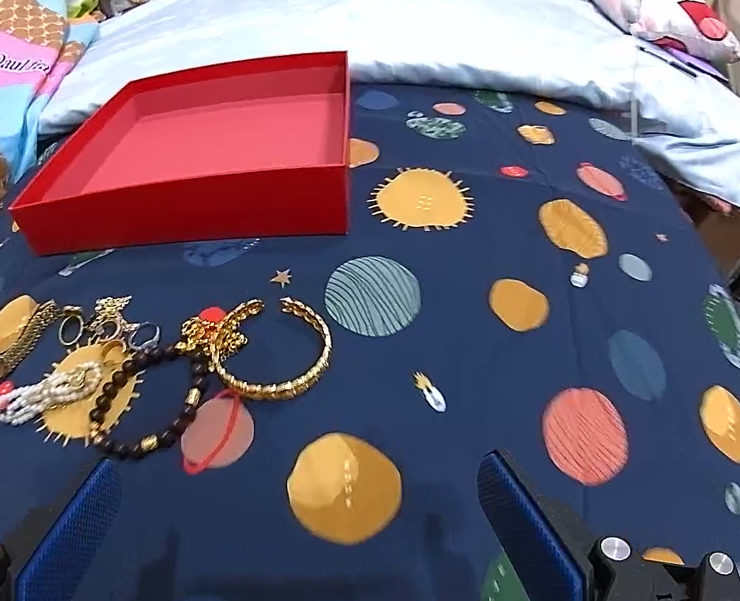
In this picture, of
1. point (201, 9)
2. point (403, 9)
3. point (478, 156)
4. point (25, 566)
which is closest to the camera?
point (25, 566)

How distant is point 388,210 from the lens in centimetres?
28.5

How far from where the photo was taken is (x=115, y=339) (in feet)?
0.700

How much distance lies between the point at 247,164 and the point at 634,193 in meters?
0.325

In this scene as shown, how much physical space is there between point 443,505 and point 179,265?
20.2cm

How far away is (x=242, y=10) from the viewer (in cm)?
63.9

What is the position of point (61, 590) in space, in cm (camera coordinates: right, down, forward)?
(-6.0, 5.8, 5.7)

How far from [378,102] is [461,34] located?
21.8 centimetres

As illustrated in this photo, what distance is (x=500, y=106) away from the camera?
416 mm

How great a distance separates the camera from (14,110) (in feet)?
1.231

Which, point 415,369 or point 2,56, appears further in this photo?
point 2,56

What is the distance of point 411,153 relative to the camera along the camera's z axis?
33.4 cm

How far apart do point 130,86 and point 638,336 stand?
50.8 centimetres

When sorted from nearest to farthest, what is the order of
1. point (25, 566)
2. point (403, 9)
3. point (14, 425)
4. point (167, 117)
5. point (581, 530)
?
point (25, 566) < point (581, 530) < point (14, 425) < point (167, 117) < point (403, 9)

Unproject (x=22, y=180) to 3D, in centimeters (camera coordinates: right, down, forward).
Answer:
(-38.1, -14.8, 36.6)

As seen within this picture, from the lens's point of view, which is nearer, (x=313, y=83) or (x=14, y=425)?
(x=14, y=425)

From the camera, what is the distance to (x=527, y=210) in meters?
0.290

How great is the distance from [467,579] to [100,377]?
0.667 feet

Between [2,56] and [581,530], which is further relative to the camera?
[2,56]

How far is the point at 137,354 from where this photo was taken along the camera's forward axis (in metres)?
0.206

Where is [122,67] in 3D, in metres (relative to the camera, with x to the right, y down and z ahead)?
(-0.314, -0.323, 0.460)

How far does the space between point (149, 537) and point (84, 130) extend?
350 millimetres

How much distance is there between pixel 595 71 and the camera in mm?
451
